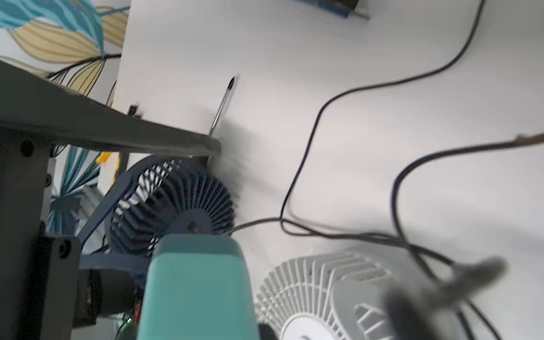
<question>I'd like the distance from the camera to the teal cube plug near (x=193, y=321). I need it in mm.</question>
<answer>80 mm</answer>
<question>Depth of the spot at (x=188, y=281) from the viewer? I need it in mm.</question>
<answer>90 mm</answer>
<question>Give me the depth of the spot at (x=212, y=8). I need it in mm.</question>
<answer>481 mm</answer>
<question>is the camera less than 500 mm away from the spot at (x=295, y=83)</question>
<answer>yes</answer>
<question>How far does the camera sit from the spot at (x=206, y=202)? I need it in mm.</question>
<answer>395 mm</answer>
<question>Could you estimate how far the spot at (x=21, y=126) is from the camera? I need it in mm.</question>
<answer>107 mm</answer>
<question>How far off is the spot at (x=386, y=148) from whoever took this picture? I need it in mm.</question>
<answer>317 mm</answer>
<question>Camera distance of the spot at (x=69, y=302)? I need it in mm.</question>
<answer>159 mm</answer>
